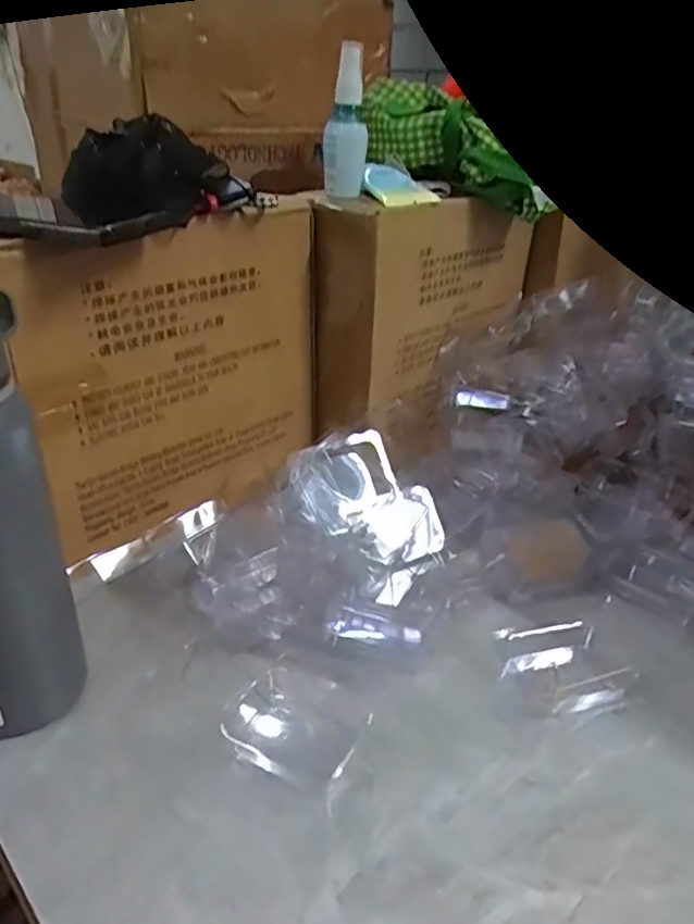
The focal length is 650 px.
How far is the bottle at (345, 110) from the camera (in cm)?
56.3
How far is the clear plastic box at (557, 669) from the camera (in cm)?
45.9
